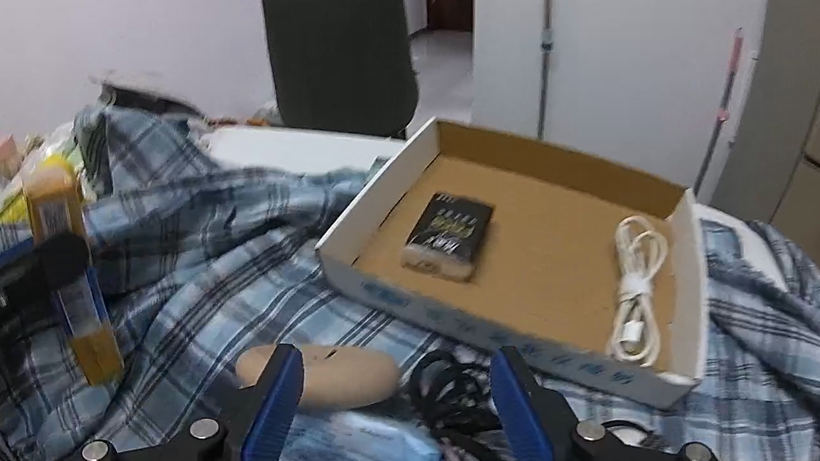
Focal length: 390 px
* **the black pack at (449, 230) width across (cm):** 5
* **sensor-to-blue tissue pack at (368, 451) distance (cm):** 16
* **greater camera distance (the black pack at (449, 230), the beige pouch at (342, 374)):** black pack
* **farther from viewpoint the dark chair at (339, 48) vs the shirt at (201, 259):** dark chair
